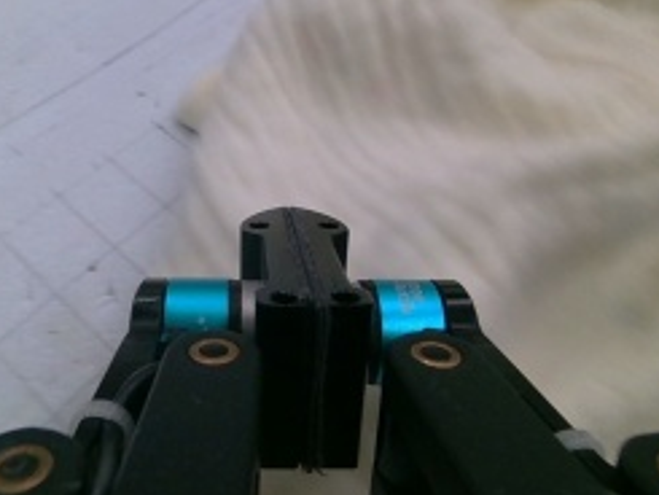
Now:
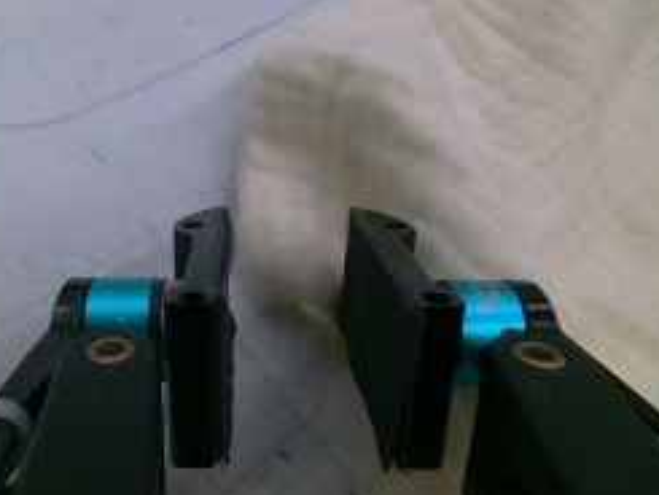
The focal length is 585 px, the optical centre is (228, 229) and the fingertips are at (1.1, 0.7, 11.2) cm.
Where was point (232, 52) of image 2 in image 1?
[116, 65]
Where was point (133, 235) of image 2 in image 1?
[46, 200]
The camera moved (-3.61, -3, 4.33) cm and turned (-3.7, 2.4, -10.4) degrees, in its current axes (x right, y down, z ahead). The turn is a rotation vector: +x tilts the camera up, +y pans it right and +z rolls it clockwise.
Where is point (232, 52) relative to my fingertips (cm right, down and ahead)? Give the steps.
In image 1: (116, 65)
Lens distortion: small
Corrected for the turn = (116, 65) rotated by (3.7, -2.4, 10.4) degrees = (124, 2)
Disparity in x = 124 - 232 = -108 px
Pixels from centre = 124 - 228 = -104 px
Depth = (focal length × move right - pixels from centre × move ahead) / disparity = (585 × (-3.61) - (-104) × 4.33) / (-108) = (-2111.85 - (-450.32)) / (-108) = -1661.53 / (-108) = 15.4 cm
Right of the camera = (x - centre x) × depth / focal length = (232 - 228) × 15.4 / 585 = 0.1 cm
Down from the camera = (y - centre y) × depth / focal length = (52 - 229) × 15.4 / 585 = -4.7 cm
Offset = (right, down, depth) - fingertips = (0.1, -4.7, 15.4) - (1.1, 0.7, 11.2) = (-1.0, -5.4, 4.2) cm
Between the fingers? no
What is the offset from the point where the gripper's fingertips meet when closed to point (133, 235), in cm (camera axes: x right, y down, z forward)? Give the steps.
In image 1: (46, 200)
Lens distortion: small
Corrected for the turn = (46, 200) rotated by (3.7, -2.4, 10.4) degrees = (29, 126)
Disparity in y = 126 - 235 = -109 px
Pixels from centre = 126 - 229 = -103 px
Depth = (focal length × move down - pixels from centre × move ahead) / disparity = (585 × (-3) - (-103) × 4.33) / (-109) = (-1755 - (-445.99)) / (-109) = -1309.01 / (-109) = 12.0 cm
Right of the camera = (x - centre x) × depth / focal length = (133 - 228) × 12.0 / 585 = -1.9 cm
Down from the camera = (y - centre y) × depth / focal length = (235 - 229) × 12.0 / 585 = 0.1 cm
Offset = (right, down, depth) - fingertips = (-1.9, 0.1, 12.0) - (1.1, 0.7, 11.2) = (-3.0, -0.6, 0.8) cm
Between the fingers? maybe
